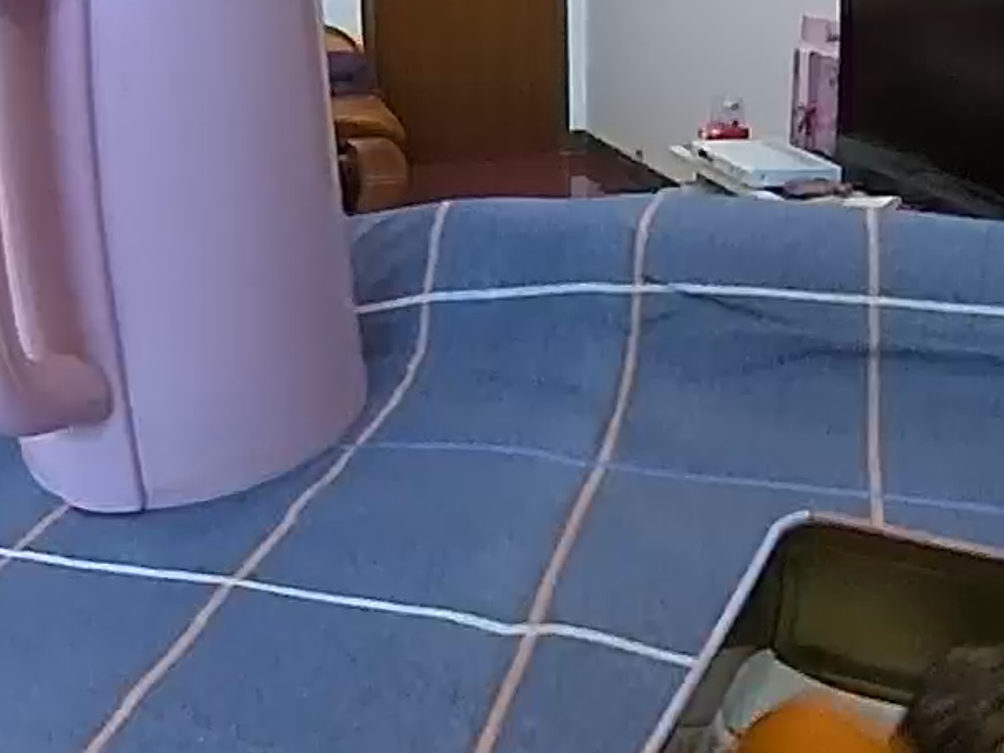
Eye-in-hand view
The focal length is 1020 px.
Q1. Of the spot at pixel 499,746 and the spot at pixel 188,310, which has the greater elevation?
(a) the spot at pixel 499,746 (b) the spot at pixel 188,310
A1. (b) the spot at pixel 188,310

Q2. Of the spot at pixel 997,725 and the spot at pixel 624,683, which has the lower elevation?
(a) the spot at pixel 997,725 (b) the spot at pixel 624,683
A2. (b) the spot at pixel 624,683

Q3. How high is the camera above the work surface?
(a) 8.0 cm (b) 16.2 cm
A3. (b) 16.2 cm

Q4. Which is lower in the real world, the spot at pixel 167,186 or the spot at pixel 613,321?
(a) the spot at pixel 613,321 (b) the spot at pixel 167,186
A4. (a) the spot at pixel 613,321

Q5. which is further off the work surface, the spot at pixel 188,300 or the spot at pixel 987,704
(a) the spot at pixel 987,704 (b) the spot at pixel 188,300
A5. (b) the spot at pixel 188,300

